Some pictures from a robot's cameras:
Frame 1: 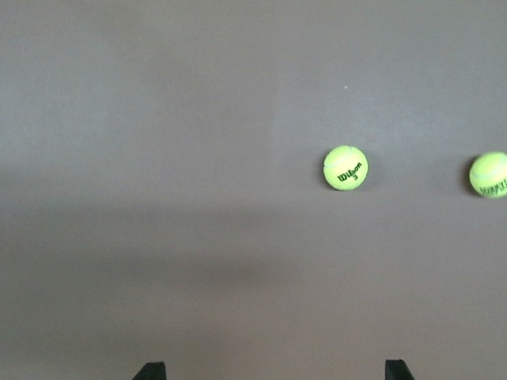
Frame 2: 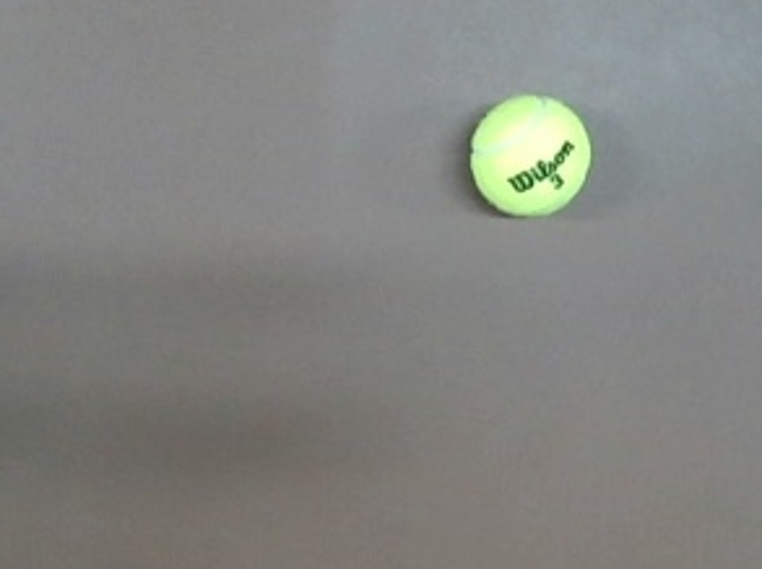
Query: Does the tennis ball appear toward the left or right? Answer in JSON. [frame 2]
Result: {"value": "right"}
